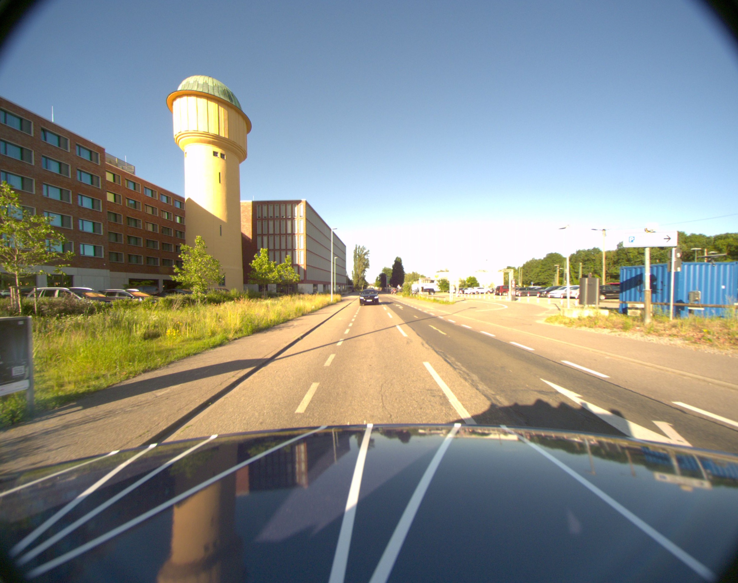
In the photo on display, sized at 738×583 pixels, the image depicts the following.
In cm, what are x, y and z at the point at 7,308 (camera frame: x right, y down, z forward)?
(-1359, 53, 971)

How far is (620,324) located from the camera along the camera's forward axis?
9.42 metres

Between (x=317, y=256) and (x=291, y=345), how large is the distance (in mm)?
60331

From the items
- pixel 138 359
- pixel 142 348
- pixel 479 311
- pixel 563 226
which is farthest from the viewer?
pixel 479 311

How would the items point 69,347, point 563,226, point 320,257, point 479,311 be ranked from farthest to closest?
point 320,257
point 479,311
point 563,226
point 69,347

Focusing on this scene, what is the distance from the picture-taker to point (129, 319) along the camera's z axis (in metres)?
9.21

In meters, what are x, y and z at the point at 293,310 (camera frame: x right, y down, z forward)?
(-4.57, 1.00, 15.48)

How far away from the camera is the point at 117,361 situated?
210 inches

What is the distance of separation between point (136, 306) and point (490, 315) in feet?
69.3

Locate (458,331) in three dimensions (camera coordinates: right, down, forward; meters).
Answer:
(3.34, 1.41, 9.78)

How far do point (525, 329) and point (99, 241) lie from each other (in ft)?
158

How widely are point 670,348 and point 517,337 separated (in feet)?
11.5

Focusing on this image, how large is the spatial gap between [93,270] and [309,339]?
41.0 metres

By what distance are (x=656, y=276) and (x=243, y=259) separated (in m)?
62.0

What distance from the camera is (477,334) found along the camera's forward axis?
9.17 meters

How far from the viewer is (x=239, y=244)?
154 ft

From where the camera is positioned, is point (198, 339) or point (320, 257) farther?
point (320, 257)

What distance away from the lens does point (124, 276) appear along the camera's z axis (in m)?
40.9

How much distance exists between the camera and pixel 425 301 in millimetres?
31795

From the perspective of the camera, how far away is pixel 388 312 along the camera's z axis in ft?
55.6

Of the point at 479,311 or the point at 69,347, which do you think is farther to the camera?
the point at 479,311

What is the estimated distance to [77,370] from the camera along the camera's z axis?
4.61 m

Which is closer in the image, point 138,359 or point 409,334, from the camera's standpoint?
point 138,359
